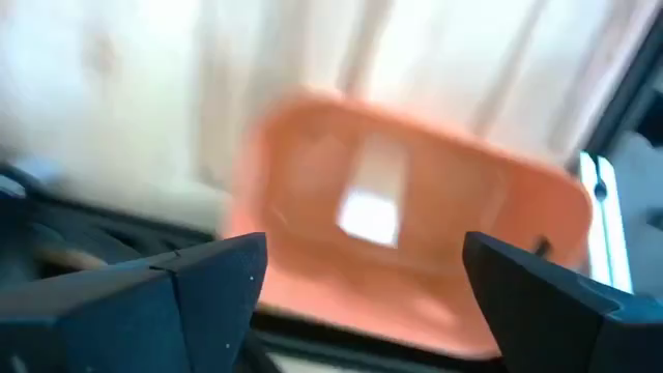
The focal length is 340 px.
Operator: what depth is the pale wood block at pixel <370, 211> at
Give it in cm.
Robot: 20.4
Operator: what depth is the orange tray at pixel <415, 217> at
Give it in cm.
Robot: 20.4
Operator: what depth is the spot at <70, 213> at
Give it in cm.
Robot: 19.9
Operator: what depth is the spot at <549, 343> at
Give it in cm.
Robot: 7.0
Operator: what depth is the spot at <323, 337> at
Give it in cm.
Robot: 19.9
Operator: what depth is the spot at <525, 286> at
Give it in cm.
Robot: 7.6
